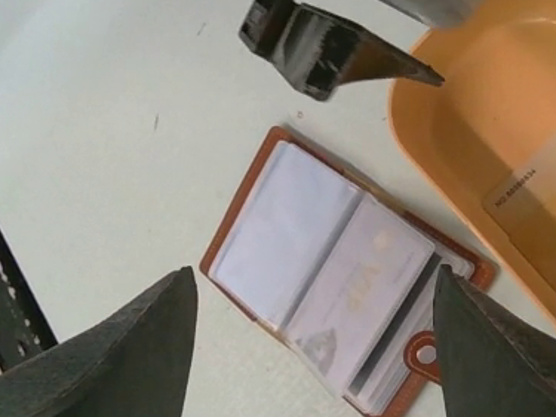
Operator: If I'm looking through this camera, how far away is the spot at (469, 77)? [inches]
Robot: 12.8
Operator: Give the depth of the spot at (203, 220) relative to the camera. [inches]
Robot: 16.4
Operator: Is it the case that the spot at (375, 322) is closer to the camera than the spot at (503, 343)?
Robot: No
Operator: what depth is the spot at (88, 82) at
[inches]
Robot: 19.4
